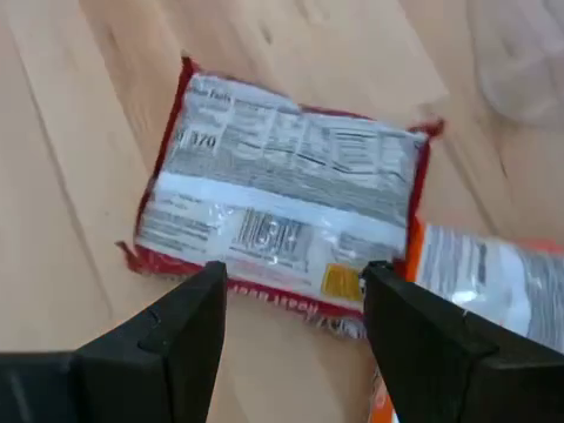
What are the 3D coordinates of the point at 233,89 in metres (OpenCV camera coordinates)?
(-0.021, -0.052, 0.161)

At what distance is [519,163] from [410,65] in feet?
0.252

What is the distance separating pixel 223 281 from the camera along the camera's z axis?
95mm

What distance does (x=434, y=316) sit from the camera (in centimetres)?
7.2

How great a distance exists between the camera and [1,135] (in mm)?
197

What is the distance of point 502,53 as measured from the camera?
0.216 meters

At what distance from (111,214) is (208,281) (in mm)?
124

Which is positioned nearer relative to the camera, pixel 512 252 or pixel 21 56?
pixel 512 252

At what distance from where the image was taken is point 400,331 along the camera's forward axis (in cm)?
8.1

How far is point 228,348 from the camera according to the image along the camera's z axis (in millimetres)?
181

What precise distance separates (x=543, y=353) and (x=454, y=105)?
0.575 ft

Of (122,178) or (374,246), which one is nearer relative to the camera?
(374,246)

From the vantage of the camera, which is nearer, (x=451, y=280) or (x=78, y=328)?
(x=451, y=280)

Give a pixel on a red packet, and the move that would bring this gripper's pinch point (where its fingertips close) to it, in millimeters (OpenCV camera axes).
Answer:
(283,212), offset (-2, -19, 35)

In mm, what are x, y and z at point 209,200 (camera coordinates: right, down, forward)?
(-28, -4, 146)

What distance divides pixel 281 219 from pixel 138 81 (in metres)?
0.126

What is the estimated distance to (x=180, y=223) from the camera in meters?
0.145

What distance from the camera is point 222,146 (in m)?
0.152
